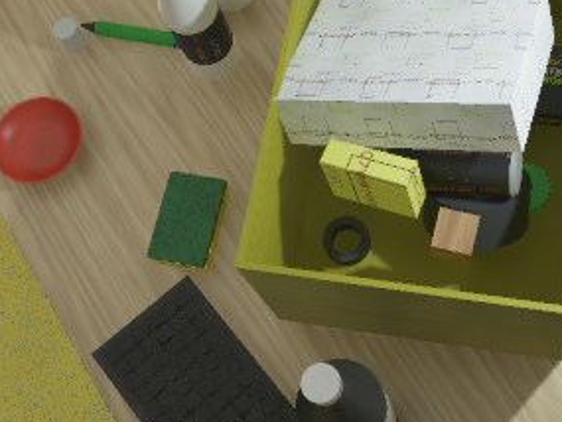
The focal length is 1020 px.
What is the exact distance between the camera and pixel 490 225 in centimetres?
99.4

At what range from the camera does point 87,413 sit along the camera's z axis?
1803 millimetres

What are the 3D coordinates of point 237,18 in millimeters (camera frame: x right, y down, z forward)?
(-52, -233, 1234)

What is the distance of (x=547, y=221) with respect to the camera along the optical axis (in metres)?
1.086

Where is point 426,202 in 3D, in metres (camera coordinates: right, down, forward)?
(0.148, -0.009, 1.026)

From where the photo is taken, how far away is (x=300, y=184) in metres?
1.095

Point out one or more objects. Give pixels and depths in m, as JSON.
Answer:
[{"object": "box", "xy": [421, 70], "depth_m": 0.907}, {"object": "sponge", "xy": [190, 221], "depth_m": 1.135}]

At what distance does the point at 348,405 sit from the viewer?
2.729 feet

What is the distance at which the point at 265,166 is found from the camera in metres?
0.937

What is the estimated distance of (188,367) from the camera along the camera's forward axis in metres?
1.097

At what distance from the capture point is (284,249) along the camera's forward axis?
1062mm
